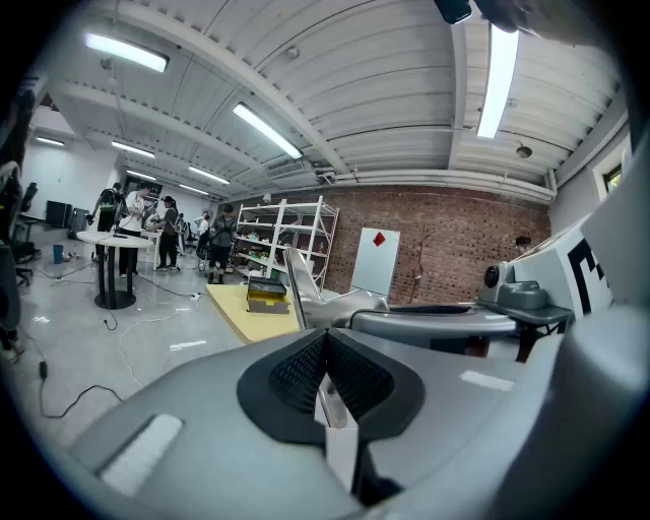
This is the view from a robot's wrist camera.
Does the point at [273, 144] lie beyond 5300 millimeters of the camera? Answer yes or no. yes
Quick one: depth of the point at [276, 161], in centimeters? 1136.1 centimeters
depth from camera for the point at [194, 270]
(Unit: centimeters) 1112.2 centimeters
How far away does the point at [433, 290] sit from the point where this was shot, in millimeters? 7916 millimeters
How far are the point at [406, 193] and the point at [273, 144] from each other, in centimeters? 990.8 centimeters
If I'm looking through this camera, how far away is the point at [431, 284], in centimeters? 801.6 centimeters
